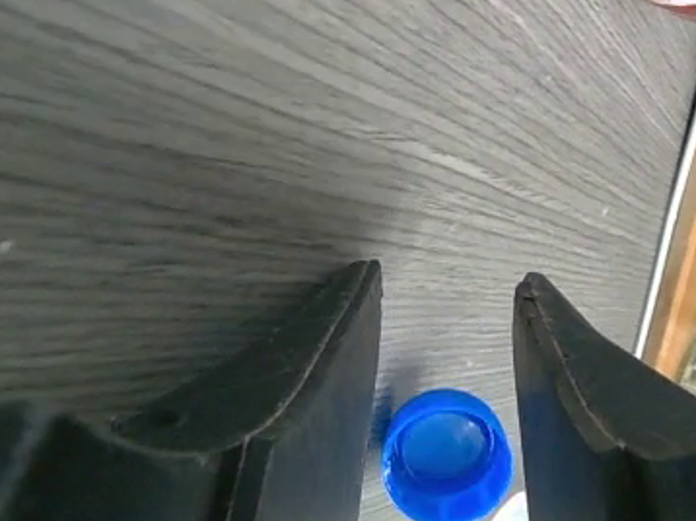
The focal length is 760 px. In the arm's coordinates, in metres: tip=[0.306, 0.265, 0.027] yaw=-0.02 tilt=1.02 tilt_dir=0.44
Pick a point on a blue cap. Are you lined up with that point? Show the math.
Blue cap: pixel (448, 455)
Going straight down, the gripper lands at: (381, 263)
Error right in the image ~ 0.006 m
Error up in the image ~ -0.053 m
Image right, in the arm's axes = (cos(yaw), sin(yaw)) = (cos(-0.02), sin(-0.02)) = (1.000, -0.020)
Image up, in the arm's axes = (-sin(yaw), cos(yaw)) = (0.020, 1.000)
Move = error right * image right + error up * image up = 0.006 * (1.000, -0.020) + (-0.053) * (0.020, 1.000) = (0.005, -0.053) m
Goal = tip + move = (0.306, 0.265) + (0.005, -0.053) = (0.311, 0.212) m
Length of the move = sqrt(0.005**2 + (-0.053)**2) = 0.053 m
Lined up (within 0.02 m)? 0.053 >= 0.02, so no
